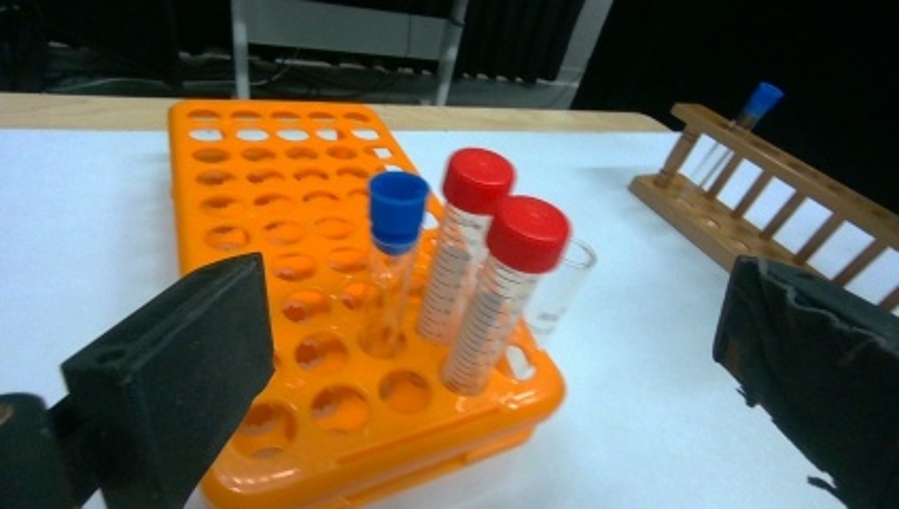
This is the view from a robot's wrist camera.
Query: If the orange rack at (357, 429) had to go to where the blue cap at (397, 187) is, what would the move be in the camera's left/right, up/down and forward/back directions? Give it in inches.
Result: 0.6 right; 2.8 up; 0.6 back
Query: Work out the camera-relative left/right, up/down and forward/back move that takes the wooden rack at (713, 223) to the spot where the orange rack at (357, 429) is. Give it in inches.
Result: 9.9 left; 3.2 down; 9.6 back
Query: is the blue cap at (397, 187) narrow enough for a gripper opening of 1 inch? Yes or no?
Result: Yes
